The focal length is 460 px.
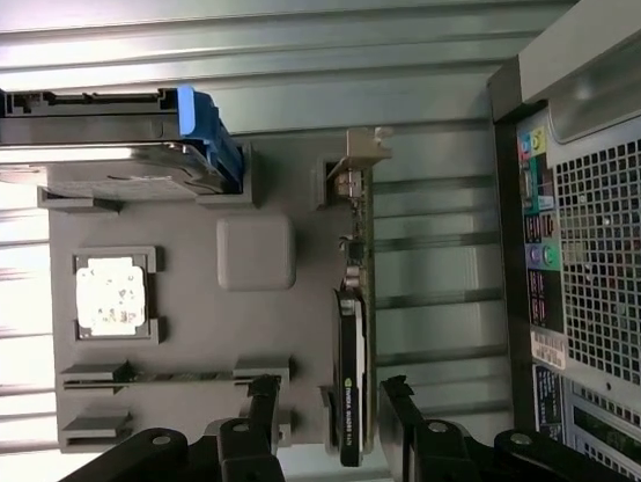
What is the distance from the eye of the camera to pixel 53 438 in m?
0.30

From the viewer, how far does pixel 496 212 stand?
30.8 cm

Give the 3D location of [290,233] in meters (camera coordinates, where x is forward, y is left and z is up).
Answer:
(0.169, 0.011, 0.003)

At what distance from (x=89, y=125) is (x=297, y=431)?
9.21 inches

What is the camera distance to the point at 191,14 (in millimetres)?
311

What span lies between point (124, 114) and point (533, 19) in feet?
0.96

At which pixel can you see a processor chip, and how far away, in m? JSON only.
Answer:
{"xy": [110, 293], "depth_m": 0.285}

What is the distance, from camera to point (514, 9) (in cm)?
32.2

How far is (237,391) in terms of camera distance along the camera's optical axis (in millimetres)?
301

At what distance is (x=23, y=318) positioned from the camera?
305 mm

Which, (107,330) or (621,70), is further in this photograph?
(107,330)

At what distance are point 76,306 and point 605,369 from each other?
312mm

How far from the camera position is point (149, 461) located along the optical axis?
88 mm

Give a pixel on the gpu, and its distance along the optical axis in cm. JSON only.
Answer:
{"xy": [351, 358], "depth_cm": 23.2}

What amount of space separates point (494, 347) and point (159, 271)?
0.771ft

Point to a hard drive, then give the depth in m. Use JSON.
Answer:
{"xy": [86, 161], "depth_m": 0.163}

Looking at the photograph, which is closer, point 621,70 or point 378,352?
point 621,70

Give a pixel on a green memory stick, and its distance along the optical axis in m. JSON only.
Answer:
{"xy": [179, 375], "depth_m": 0.294}

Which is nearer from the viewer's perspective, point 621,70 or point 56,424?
point 621,70

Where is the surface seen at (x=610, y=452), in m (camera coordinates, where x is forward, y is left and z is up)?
(0.253, -0.161, -0.118)

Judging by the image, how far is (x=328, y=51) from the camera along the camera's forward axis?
316mm

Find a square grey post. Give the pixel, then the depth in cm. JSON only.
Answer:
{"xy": [255, 253], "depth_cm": 16.7}
